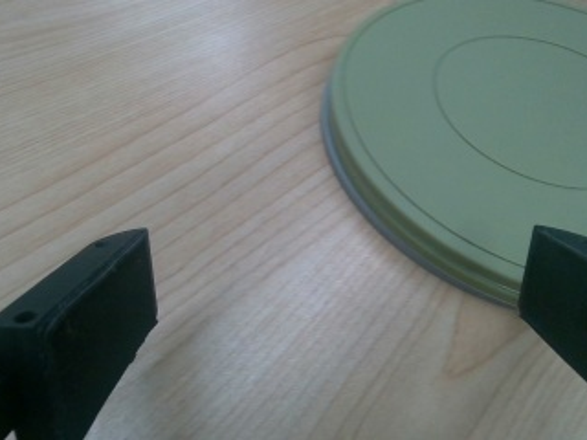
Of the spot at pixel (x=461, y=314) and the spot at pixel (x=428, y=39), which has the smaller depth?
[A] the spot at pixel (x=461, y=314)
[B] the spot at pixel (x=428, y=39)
A
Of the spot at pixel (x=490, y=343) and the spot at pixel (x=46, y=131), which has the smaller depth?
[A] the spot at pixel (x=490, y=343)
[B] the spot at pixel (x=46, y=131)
A
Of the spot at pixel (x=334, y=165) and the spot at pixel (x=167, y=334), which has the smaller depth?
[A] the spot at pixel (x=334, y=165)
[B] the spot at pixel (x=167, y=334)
B
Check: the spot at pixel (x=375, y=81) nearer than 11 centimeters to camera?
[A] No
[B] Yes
A
